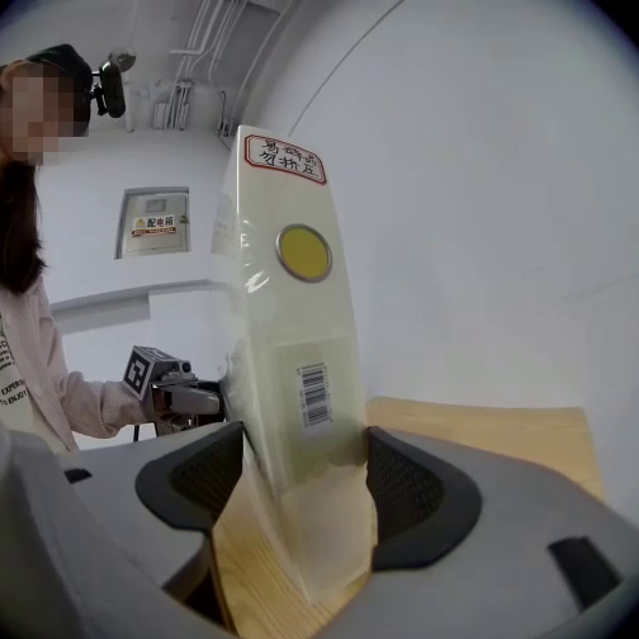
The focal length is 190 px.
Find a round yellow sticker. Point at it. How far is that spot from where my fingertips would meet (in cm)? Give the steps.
Where the fingertips would meet: pixel (294, 416), depth: about 10.7 cm
Round yellow sticker: pixel (304, 254), depth: about 9.8 cm
Forward = object depth - fingertip depth = 9.8 - 10.7 = -0.9 cm
Right of the fingertips: about 0.6 cm
Down from the fingertips: about -9.2 cm
Straight-line distance = sqrt(forward^2 + right^2 + down^2) = sqrt((-0.9)^2 + 0.6^2 + (-9.2)^2) = 9.3 cm
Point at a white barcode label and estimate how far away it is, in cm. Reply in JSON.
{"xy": [316, 397], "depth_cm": 9.5}
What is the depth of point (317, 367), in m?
0.096
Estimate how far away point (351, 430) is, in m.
0.099
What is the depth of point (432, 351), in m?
0.471
